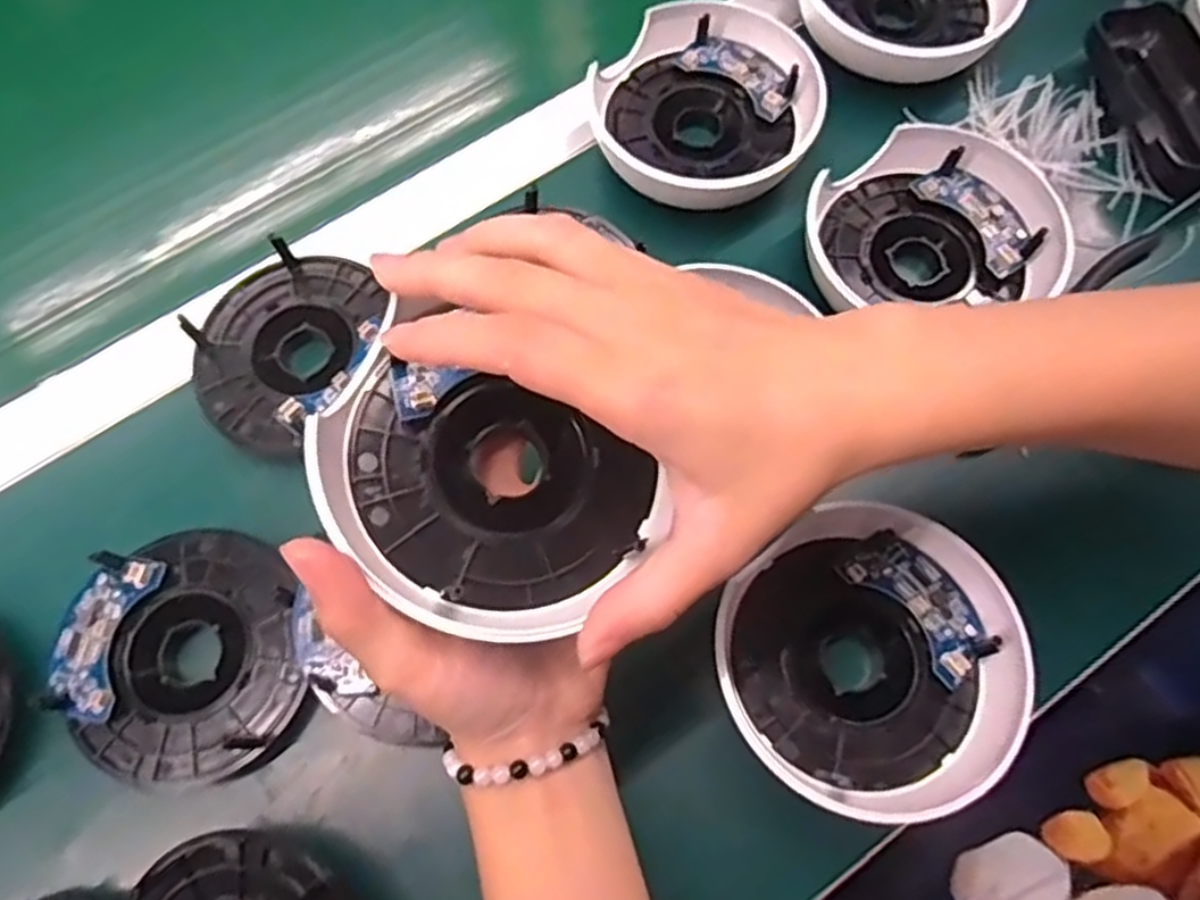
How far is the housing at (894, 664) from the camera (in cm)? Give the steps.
Endpoints: (713, 658), (1034, 658)
Real size ≈ 12.9 cm
Apparent size = 1034 - 713 = 321 px
Focal length ≈ 820 px
Depth = focal length * real size / apparent size = 820 * 12.9 / 321 = 33.0 cm
